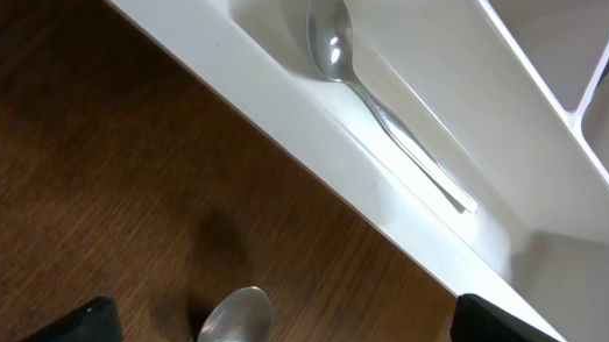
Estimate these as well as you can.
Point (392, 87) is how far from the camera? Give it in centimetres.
18.1
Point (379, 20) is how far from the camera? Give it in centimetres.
16.2
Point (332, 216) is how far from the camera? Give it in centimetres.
16.8
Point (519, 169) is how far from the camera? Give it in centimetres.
19.7
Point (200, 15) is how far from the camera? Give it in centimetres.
9.2
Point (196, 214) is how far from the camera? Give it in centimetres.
14.0
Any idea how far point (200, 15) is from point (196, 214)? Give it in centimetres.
7.4
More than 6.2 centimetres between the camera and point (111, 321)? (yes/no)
yes
